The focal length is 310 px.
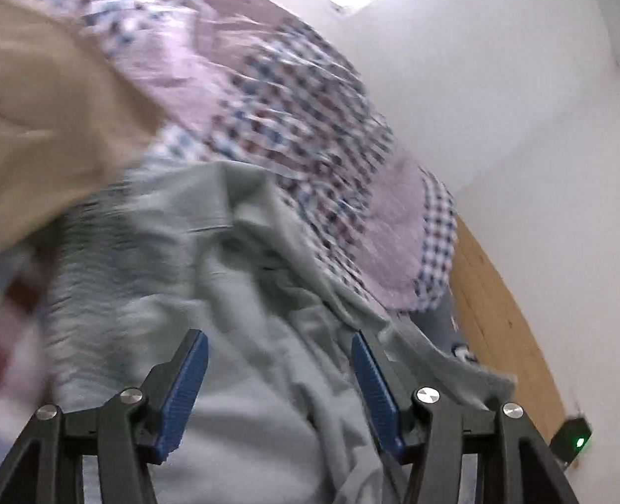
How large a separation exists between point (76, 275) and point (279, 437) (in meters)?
0.195

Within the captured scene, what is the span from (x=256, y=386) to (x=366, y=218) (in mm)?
741

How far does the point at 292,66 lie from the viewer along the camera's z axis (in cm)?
66.7

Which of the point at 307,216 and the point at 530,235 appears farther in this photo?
the point at 530,235

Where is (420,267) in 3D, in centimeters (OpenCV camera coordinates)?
(34.0, 4.7, 89.3)

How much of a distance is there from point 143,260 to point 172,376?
0.130m

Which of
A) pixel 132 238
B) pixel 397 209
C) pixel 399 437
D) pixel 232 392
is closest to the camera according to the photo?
pixel 399 437

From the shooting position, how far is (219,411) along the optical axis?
0.187 metres

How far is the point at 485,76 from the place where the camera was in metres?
1.143

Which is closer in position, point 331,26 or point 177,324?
point 177,324

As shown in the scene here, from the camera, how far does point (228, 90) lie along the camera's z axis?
552 millimetres

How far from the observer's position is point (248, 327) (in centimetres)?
26.3

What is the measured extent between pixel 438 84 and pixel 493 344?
3.806 ft

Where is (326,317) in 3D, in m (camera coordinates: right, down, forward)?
(0.021, 0.081, 0.370)

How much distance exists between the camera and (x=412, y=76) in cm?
115.4

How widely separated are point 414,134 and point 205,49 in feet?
3.623

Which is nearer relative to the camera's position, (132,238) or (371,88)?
(132,238)

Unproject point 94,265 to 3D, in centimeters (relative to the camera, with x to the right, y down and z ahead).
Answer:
(-13.3, 0.8, 15.6)

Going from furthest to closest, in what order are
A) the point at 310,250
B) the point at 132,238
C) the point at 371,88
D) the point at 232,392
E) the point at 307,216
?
the point at 371,88 → the point at 307,216 → the point at 310,250 → the point at 232,392 → the point at 132,238

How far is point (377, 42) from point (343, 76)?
0.459 m

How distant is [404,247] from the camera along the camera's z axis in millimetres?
915

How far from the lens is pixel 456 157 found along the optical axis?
145.3 centimetres

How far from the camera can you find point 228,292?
27.7 centimetres
